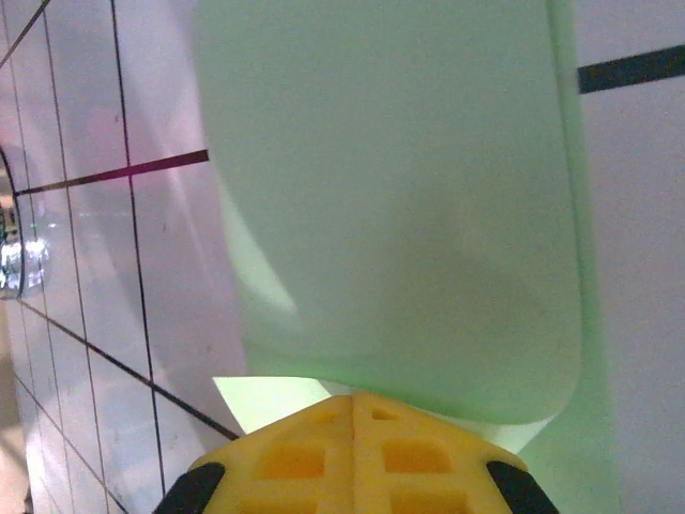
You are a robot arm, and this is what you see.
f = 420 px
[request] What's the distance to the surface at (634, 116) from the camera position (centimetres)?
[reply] 6.0 cm
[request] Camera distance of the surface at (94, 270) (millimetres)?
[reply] 237 mm
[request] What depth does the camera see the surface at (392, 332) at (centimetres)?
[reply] 9.6 cm
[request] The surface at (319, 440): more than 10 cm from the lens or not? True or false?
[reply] false
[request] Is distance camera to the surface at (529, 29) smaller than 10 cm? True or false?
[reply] true
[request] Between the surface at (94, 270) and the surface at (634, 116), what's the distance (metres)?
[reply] 0.255 m
